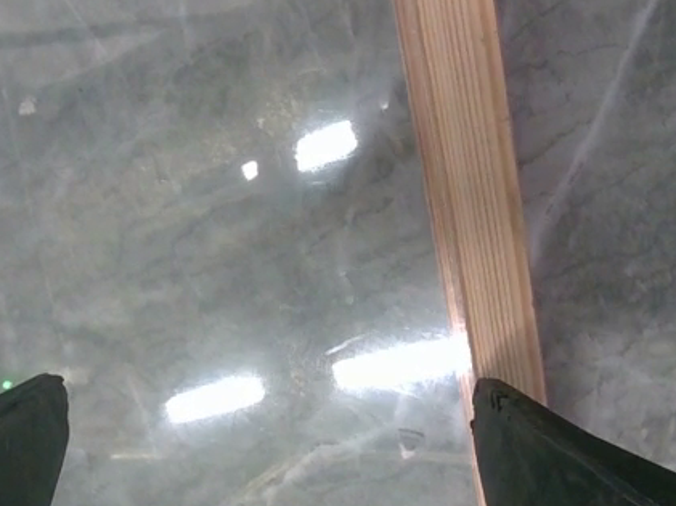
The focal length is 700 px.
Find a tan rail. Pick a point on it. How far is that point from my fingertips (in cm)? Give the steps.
Where the fingertips would meet: pixel (265, 393), depth ≈ 14.9 cm
Tan rail: pixel (458, 132), depth ≈ 14.5 cm
Forward = object depth - fingertip depth = 14.5 - 14.9 = -0.4 cm
Right of the fingertips ≈ 4.0 cm
Down from the fingertips ≈ -5.5 cm
Total distance = √(forward² + right² + down²) = √((-0.4)² + 4.0² + (-5.5)²) = 6.8 cm
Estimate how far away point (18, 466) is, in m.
0.12
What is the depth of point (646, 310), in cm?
15.5
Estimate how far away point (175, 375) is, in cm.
20.1
